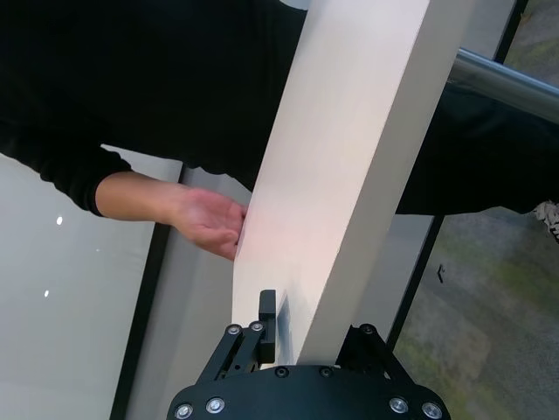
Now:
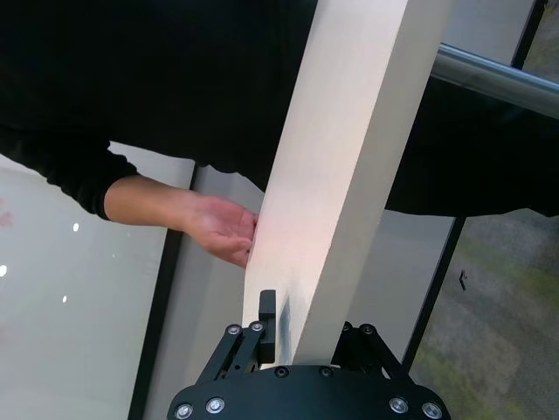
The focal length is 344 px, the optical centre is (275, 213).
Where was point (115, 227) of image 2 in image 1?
[103, 222]
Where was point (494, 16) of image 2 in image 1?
[474, 22]
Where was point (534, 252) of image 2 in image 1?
[506, 246]
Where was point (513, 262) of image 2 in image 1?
[487, 255]
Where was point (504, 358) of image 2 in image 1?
[476, 346]
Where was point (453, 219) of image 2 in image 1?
[433, 217]
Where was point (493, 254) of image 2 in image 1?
[469, 248]
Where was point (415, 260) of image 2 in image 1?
[396, 254]
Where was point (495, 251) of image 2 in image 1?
[471, 246]
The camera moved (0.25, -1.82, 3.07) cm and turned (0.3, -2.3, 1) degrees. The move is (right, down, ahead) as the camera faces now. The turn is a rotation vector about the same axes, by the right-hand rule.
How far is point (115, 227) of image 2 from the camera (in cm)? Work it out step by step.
In image 1: (103, 222)
Lens distortion: small
With the camera's turn undone = (103, 222) rotated by (-0.3, 2.3, -1) degrees = (120, 226)
Disparity in x = 120 - 115 = 5 px, too small to triangulate
Estimated depth ≈ 115.0 cm
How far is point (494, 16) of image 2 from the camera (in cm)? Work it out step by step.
In image 1: (474, 22)
Lens distortion: small
With the camera's turn undone = (474, 22) rotated by (-0.3, 2.3, -1) degrees = (489, 16)
Disparity in x = 489 - 494 = -5 px, too small to triangulate
Estimated depth ≈ 118.3 cm
